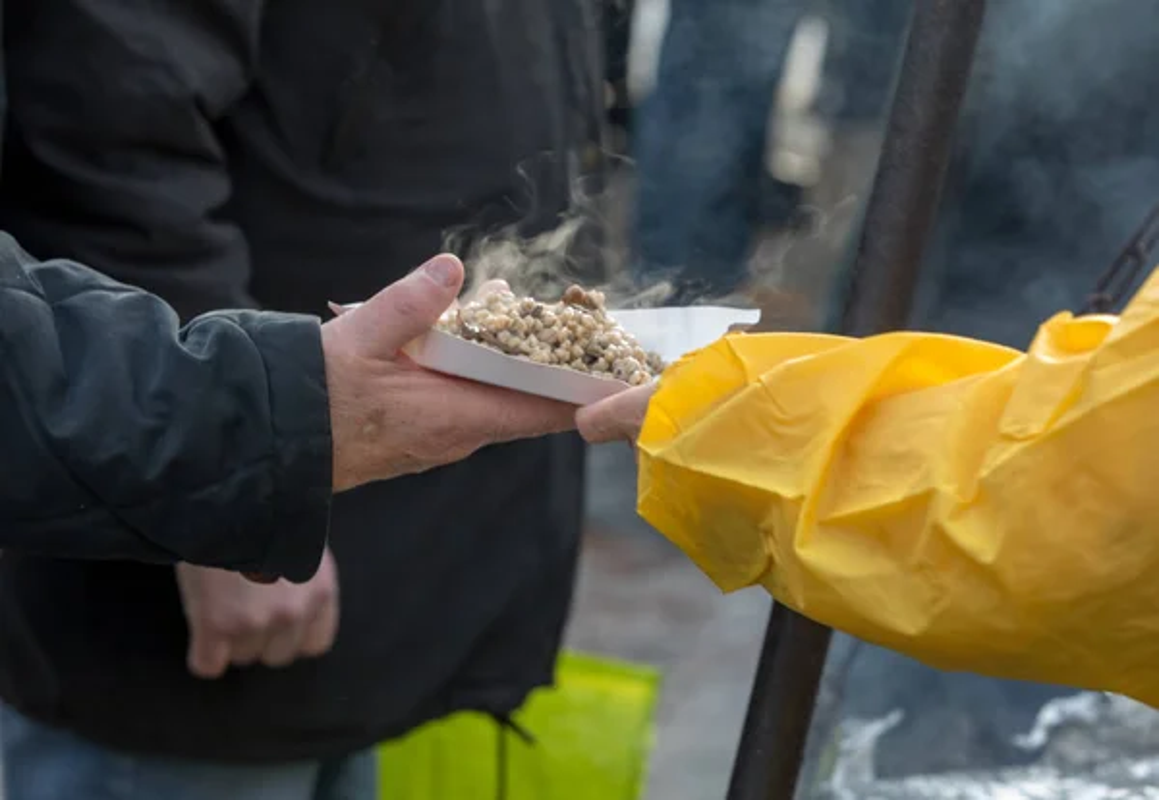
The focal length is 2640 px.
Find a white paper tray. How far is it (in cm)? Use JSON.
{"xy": [570, 381], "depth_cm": 137.6}
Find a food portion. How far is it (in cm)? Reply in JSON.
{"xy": [555, 333], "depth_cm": 139.3}
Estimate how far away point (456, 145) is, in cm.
170.8
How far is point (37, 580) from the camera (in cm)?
166.8
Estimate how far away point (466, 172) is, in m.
1.711
